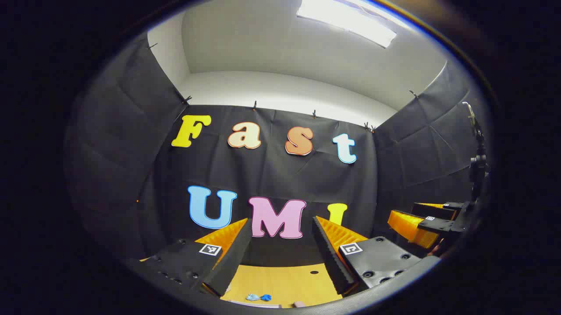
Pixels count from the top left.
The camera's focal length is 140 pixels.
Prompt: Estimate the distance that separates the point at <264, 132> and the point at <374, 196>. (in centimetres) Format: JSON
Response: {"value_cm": 95}

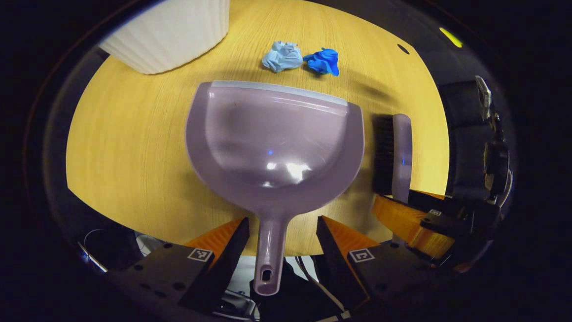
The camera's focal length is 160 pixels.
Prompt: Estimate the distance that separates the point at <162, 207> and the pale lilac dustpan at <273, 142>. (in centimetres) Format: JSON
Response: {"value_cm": 17}

